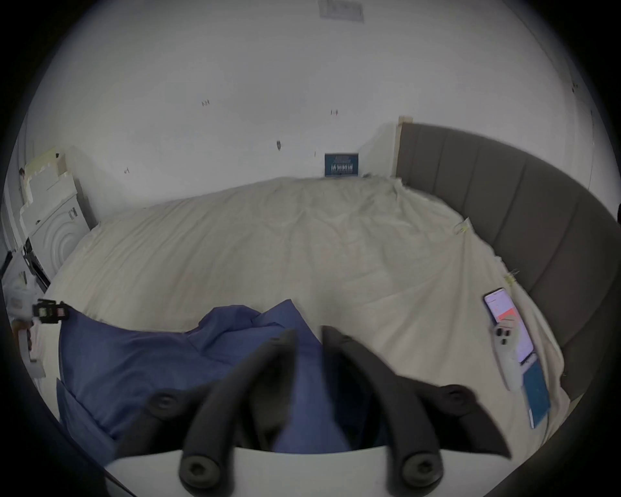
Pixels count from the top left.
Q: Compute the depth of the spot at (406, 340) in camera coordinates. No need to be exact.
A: 22 cm
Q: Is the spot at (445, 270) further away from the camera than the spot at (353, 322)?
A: yep
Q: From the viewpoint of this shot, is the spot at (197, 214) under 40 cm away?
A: nope
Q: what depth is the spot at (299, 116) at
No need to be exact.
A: 71 cm
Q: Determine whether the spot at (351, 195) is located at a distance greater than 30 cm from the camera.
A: yep
